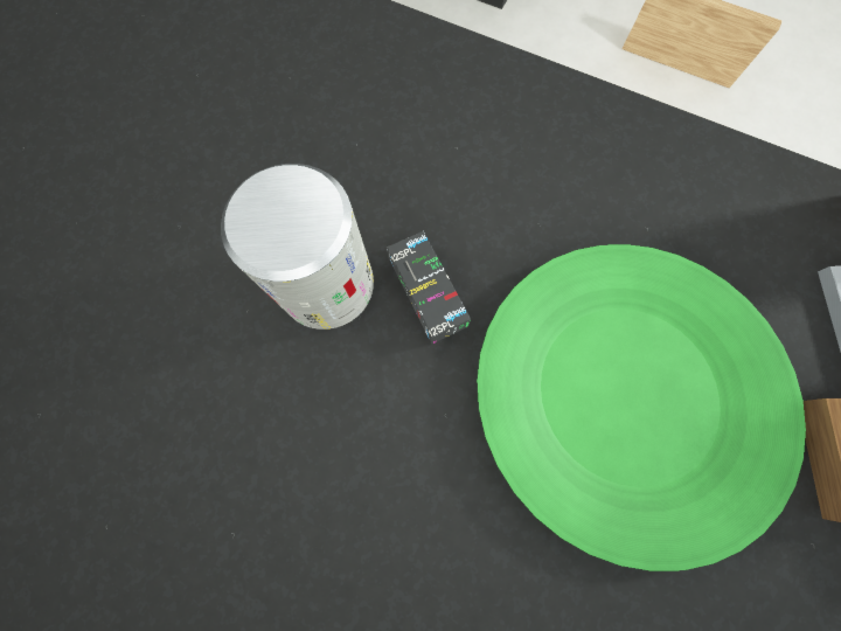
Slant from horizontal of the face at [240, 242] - 0°
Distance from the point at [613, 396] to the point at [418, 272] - 6.6 inches
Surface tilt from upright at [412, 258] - 90°
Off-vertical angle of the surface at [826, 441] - 0°
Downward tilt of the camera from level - 73°
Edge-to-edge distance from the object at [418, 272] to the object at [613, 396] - 0.6 inches
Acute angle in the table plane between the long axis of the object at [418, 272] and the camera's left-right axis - 64°
